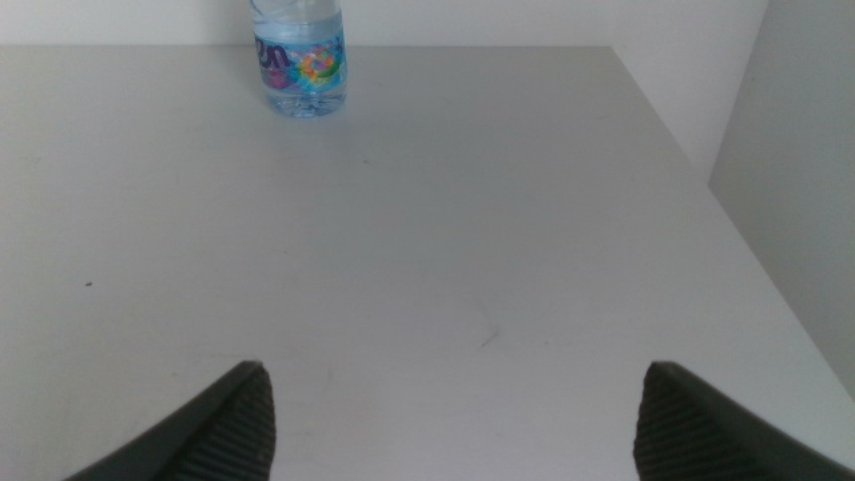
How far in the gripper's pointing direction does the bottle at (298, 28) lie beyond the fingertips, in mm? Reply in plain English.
In the gripper's forward direction, the gap from the tips to the bottle at (298, 28) measures 360 mm.

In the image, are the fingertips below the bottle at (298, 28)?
Yes.

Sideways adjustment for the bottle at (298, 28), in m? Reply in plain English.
Compared with the fingertips, the bottle at (298, 28) sits off to the side by 0.100 m left.

